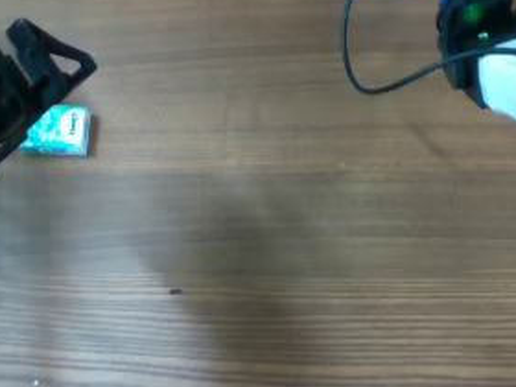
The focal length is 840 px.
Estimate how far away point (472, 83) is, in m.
0.783
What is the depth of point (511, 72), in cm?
70.5
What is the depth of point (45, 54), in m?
0.621
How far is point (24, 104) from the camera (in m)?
0.607
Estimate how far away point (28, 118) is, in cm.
62.0
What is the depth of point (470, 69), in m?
0.774
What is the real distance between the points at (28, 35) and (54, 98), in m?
0.052
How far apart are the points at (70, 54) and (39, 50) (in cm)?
5.4
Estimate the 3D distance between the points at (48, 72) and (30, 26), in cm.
4.0
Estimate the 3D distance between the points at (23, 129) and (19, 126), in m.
0.012
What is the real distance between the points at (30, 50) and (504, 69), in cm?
37.9
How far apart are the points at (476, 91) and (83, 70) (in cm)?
34.7
